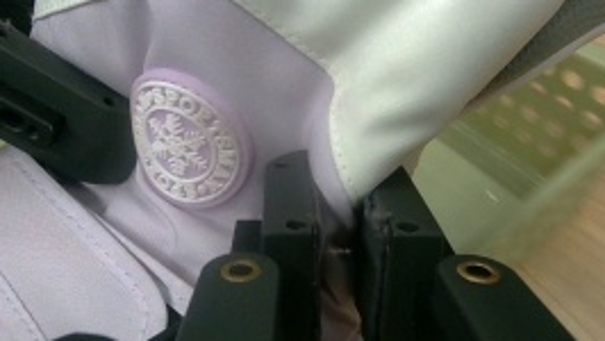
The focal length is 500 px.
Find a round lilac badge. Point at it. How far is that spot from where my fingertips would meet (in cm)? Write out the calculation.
Where the fingertips would meet: at (320, 201), depth: about 11.2 cm
Round lilac badge: at (189, 139), depth: about 10.1 cm
Forward = object depth - fingertip depth = 10.1 - 11.2 = -1.1 cm
Right of the fingertips: about -2.7 cm
Down from the fingertips: about -1.3 cm
Distance = sqrt(forward^2 + right^2 + down^2) = sqrt((-1.1)^2 + (-2.7)^2 + (-1.3)^2) = 3.2 cm
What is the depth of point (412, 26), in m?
0.081
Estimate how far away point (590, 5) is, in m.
0.083
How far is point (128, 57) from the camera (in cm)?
9.9
